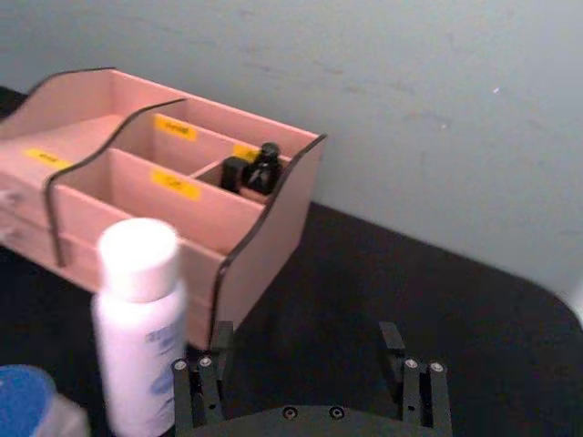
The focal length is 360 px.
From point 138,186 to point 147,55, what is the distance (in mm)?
312

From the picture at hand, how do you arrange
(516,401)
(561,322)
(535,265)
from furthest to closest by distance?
1. (535,265)
2. (561,322)
3. (516,401)

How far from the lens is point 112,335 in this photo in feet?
0.557

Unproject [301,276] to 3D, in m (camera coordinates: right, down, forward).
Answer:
(0.013, 0.062, 0.385)

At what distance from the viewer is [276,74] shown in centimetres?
47.5

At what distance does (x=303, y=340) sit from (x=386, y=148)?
273mm

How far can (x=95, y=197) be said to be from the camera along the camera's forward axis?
12.84 inches

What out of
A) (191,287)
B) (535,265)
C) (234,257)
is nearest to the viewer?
(234,257)

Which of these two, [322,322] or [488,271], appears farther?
[488,271]

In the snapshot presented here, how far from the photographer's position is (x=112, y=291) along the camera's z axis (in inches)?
6.42

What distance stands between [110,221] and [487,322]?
0.380m

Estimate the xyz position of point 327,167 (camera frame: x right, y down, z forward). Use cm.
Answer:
(5.4, -7.3, 50.7)

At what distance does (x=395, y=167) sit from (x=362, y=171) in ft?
0.148

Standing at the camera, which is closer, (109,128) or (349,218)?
(109,128)

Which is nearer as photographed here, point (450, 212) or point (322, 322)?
point (322, 322)

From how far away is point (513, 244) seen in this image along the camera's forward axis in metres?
0.457

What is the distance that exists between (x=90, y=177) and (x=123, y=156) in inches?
1.31

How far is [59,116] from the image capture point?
0.383 meters

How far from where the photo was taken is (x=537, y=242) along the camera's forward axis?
17.50 inches

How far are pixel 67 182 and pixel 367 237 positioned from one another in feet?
1.126

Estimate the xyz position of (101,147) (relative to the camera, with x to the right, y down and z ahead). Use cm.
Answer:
(-16.7, -6.3, 31.7)

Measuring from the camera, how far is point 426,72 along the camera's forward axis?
0.409 meters

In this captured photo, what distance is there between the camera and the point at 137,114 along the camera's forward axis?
1.115 ft
